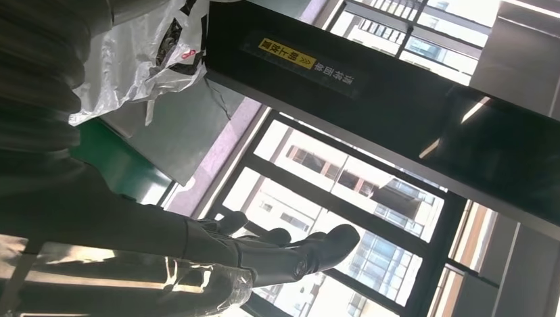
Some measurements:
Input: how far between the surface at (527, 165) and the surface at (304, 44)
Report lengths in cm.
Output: about 31.8 cm
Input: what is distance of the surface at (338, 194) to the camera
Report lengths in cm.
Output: about 225.0 cm
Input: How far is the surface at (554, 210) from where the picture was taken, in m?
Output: about 0.325 m
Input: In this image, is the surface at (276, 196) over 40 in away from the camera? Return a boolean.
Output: true
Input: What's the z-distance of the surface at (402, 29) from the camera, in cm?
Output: about 251.4 cm
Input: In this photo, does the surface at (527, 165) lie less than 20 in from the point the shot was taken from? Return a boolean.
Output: true
